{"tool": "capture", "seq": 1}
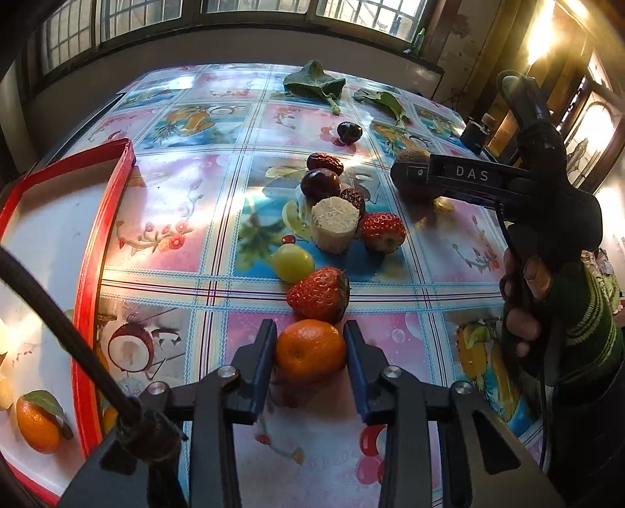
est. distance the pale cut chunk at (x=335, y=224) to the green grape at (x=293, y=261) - 3.6cm.
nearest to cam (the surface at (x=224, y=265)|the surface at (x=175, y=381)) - The surface at (x=175, y=381).
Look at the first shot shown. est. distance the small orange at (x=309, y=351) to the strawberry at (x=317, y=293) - 2.9cm.
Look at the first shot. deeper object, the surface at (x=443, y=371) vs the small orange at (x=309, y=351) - The surface at (x=443, y=371).
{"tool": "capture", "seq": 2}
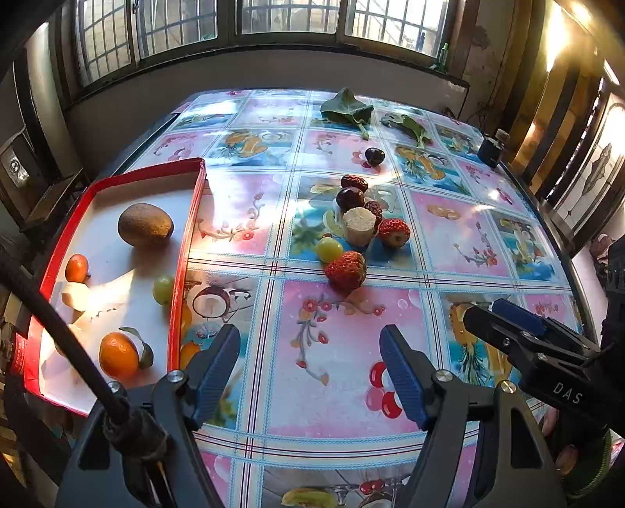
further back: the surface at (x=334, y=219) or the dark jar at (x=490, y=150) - The dark jar at (x=490, y=150).
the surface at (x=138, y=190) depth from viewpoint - 25.0cm.
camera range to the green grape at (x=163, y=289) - 16.3cm.
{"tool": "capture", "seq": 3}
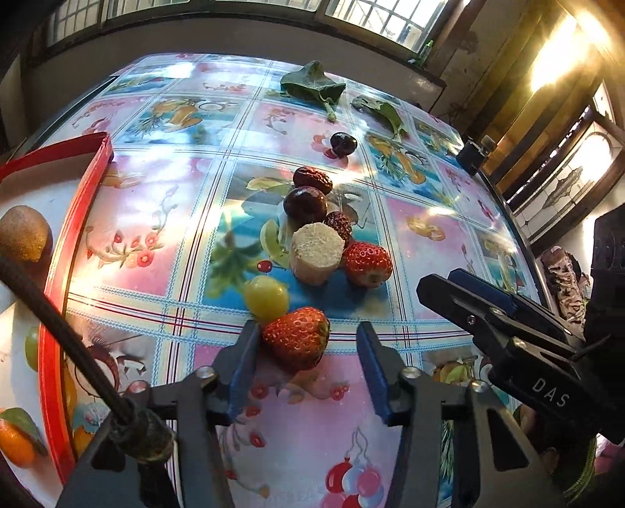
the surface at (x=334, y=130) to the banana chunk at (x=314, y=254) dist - 21.1cm.
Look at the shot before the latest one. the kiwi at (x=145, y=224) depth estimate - 17.9cm.
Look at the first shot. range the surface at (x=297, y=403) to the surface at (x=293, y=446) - 2.3cm.
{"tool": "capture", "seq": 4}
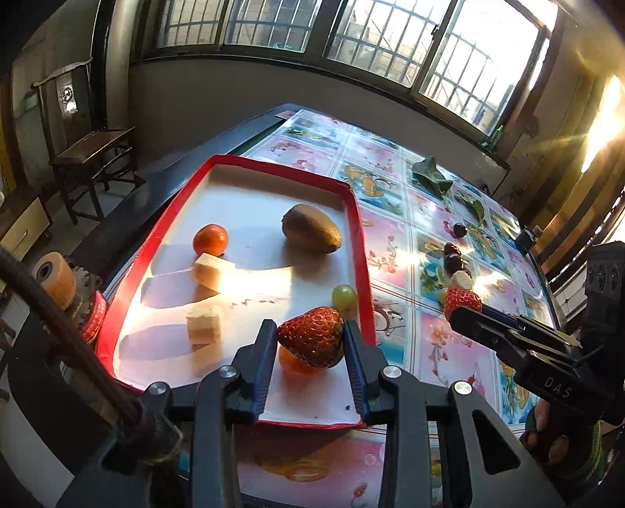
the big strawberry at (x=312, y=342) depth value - 10.7cm.
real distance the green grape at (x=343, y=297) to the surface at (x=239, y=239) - 11.8cm.
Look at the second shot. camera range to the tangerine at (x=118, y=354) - 11.6cm.
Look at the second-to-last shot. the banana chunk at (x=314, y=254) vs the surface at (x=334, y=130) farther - The surface at (x=334, y=130).
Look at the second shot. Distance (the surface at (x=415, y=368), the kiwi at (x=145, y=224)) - 22.7cm.
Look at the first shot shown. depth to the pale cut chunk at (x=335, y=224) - 14.6cm.
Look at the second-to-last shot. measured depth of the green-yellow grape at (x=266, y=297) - 11.8cm.
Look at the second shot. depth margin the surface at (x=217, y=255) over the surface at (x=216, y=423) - 8.0cm.
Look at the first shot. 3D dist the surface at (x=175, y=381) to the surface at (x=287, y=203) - 14.1cm.
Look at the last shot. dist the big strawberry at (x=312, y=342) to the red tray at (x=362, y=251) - 15.0cm.
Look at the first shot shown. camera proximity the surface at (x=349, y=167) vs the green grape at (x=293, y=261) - The green grape at (x=293, y=261).
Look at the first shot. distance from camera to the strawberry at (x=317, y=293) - 11.3cm.
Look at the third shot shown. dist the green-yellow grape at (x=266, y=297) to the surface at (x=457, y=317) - 9.5cm.
